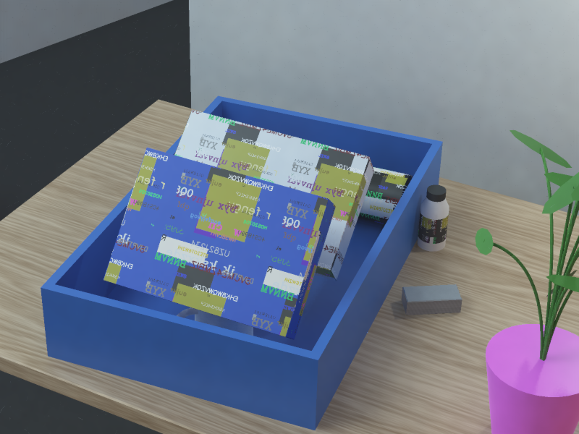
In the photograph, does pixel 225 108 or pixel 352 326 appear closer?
pixel 352 326

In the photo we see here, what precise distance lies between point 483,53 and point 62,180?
75.9 centimetres

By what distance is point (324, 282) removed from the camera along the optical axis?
1.959 m

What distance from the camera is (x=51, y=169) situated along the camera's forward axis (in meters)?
3.769

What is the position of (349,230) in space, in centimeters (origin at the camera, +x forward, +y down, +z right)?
(187.5, 2.0, 8.7)

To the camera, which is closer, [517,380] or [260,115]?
[517,380]

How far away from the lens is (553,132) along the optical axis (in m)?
2.242

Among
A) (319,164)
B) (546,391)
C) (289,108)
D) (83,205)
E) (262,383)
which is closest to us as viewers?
(546,391)

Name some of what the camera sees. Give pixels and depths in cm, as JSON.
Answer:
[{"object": "block", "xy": [431, 299], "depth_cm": 189.0}]

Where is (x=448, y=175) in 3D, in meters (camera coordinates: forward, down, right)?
(2.388, -0.078, 0.296)

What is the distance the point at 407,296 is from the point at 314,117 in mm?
406

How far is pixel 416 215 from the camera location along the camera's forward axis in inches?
79.53

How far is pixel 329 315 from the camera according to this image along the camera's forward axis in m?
1.892

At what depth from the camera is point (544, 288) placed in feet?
6.445

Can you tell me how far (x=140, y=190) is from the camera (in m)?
1.755

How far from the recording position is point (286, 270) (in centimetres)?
169.4

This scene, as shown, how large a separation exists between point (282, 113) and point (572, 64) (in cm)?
49.6

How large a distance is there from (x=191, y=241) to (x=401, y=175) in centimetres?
46.5
